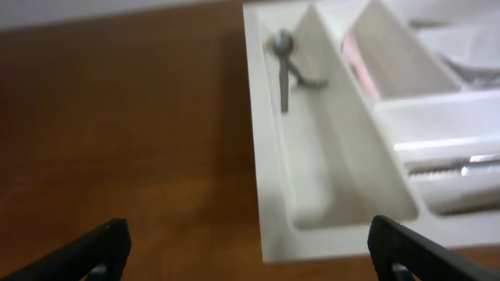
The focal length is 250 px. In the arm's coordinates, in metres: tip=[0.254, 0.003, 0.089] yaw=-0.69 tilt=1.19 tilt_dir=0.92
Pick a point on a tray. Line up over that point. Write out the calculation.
Tray: pixel (269, 211)
Where the gripper would land: below the image
Error right in the image ≈ 0.007 m
Error up in the image ≈ 0.032 m
Image right, in the arm's axes = (cos(yaw), sin(yaw)) = (cos(-0.69), sin(-0.69)) = (0.771, -0.637)
Image up, in the arm's axes = (-sin(yaw), cos(yaw)) = (0.637, 0.771)
Move = error right × image right + error up × image up = 0.007 × (0.771, -0.637) + 0.032 × (0.637, 0.771) = (0.026, 0.020) m
Goal = tip + move = (0.254, 0.003) + (0.026, 0.020) = (0.280, 0.023) m
Length of the move = √(0.026² + 0.020²) = 0.033 m
Already lined up (within 0.02 m)? 0.033 ≥ 0.02, so no
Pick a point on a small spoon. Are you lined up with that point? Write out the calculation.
Small spoon: pixel (284, 66)
Where the gripper would land: below the image
Error right in the image ≈ 0.036 m
Error up in the image ≈ 0.257 m
Image right, in the arm's axes = (cos(yaw), sin(yaw)) = (cos(-0.69), sin(-0.69)) = (0.771, -0.637)
Image up, in the arm's axes = (-sin(yaw), cos(yaw)) = (0.637, 0.771)
Move = error right × image right + error up × image up = 0.036 × (0.771, -0.637) + 0.257 × (0.637, 0.771) = (0.191, 0.175) m
Goal = tip + move = (0.254, 0.003) + (0.191, 0.175) = (0.445, 0.178) m
Length of the move = √(0.191² + 0.175²) = 0.259 m
Lined up (within 0.02 m)? 0.259 ≥ 0.02, so no
